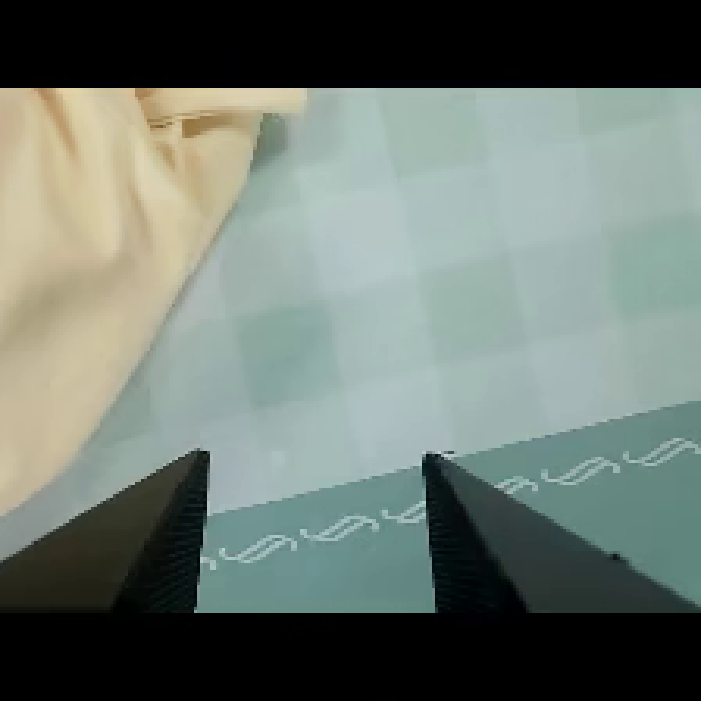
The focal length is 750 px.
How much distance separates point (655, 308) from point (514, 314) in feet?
0.19

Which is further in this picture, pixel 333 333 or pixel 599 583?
pixel 333 333

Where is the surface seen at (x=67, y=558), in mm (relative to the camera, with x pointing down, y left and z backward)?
(21, 28, -80)

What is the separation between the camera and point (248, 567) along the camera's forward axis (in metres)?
0.32

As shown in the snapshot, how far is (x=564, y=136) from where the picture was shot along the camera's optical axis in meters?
0.30

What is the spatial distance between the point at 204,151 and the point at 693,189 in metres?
0.20

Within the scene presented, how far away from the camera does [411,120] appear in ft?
0.99

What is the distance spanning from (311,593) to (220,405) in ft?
0.29

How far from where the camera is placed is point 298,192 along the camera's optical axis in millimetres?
304

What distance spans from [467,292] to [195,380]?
0.385 feet

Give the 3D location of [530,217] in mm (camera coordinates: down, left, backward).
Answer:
(-59, -83, -306)

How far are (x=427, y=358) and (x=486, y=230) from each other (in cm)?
5.8

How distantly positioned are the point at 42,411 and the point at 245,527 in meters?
0.10

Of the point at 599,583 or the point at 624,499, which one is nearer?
the point at 599,583

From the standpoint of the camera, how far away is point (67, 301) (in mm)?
300

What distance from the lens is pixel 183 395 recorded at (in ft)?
1.02

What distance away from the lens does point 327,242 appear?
0.31 m

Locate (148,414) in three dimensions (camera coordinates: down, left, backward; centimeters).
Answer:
(2.1, 7.3, -31.0)

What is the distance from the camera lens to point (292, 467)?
0.31m

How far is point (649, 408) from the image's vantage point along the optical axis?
1.027 ft
